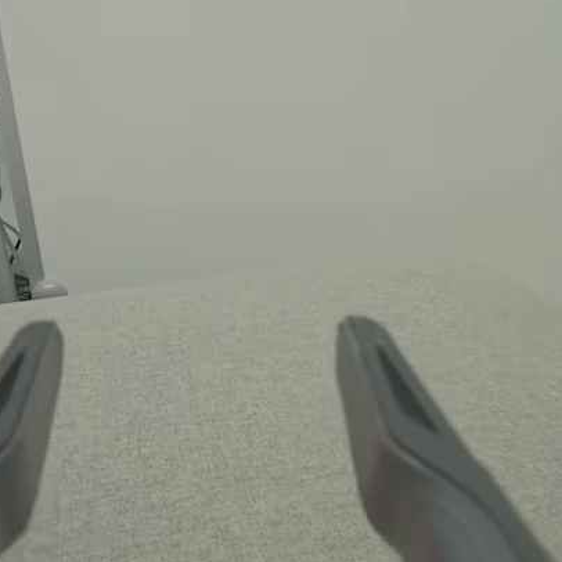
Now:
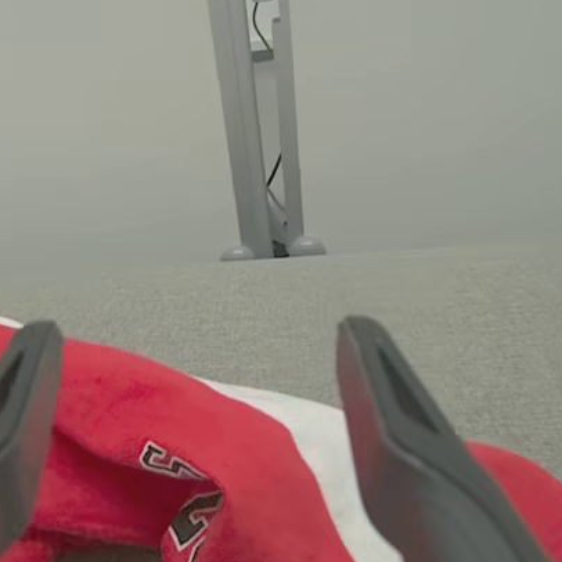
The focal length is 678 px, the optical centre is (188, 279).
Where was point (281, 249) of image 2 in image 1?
[25, 293]
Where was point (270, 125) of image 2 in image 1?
out of view
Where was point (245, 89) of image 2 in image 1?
out of view
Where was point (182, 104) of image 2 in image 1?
out of view
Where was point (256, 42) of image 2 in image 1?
out of view
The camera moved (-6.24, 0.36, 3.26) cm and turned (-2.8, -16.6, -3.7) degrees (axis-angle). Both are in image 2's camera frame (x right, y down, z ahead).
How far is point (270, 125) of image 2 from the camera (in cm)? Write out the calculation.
In image 1: out of view, so can't triangulate
Depth by eye ≈ 67.8 cm
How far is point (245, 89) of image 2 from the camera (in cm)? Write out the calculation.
In image 1: out of view, so can't triangulate
Depth by eye ≈ 65.9 cm
